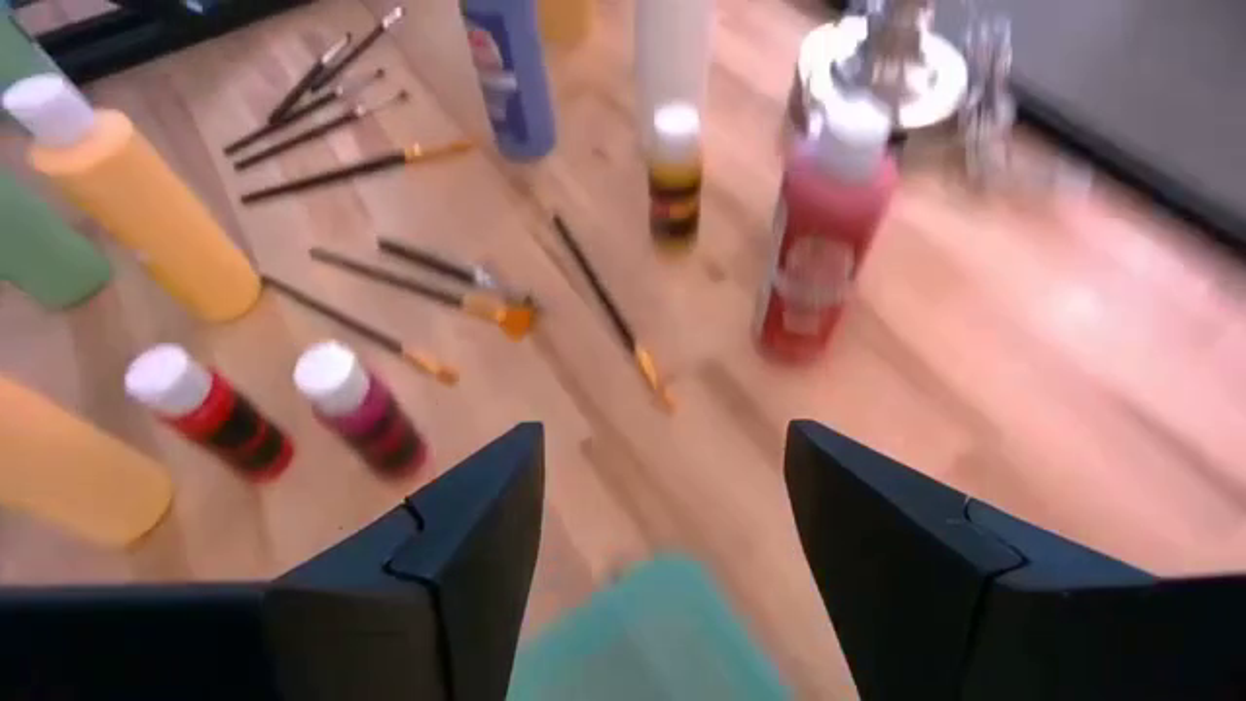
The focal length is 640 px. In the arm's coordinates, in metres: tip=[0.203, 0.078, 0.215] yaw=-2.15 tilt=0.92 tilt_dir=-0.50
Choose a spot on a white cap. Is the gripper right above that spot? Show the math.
White cap: at (166, 378)
Where the gripper would land: (693, 637)
Offset right in the image ~ -0.230 m
Offset up in the image ~ 0.096 m
Image right, in the arm's axes = (cos(yaw), sin(yaw)) = (cos(-2.15), sin(-2.15)) = (-0.547, -0.837)
Image up, in the arm's axes = (-sin(yaw), cos(yaw)) = (0.837, -0.547)
Move = offset right * image right + offset up * image up = -0.230 * (-0.547, -0.837) + 0.096 * (0.837, -0.547) = (0.206, 0.140) m
Target = tip + move = (0.203, 0.078) + (0.206, 0.140) = (0.409, 0.218) m
Length of the move = sqrt(0.206**2 + 0.140**2) = 0.249 m
Lined up (within 0.02 m)? 0.249 >= 0.02, so no
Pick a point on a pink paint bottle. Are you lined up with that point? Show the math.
Pink paint bottle: at (357, 407)
Where the gripper would land: (693, 637)
Offset right in the image ~ -0.148 m
Offset up in the image ~ 0.087 m
Image right, in the arm's axes = (cos(yaw), sin(yaw)) = (cos(-2.15), sin(-2.15)) = (-0.547, -0.837)
Image up, in the arm's axes = (-sin(yaw), cos(yaw)) = (0.837, -0.547)
Move = offset right * image right + offset up * image up = -0.148 * (-0.547, -0.837) + 0.087 * (0.837, -0.547) = (0.154, 0.076) m
Target = tip + move = (0.203, 0.078) + (0.154, 0.076) = (0.357, 0.154) m
Length of the move = sqrt(0.154**2 + 0.076**2) = 0.172 m
Lined up (within 0.02 m)? 0.172 >= 0.02, so no
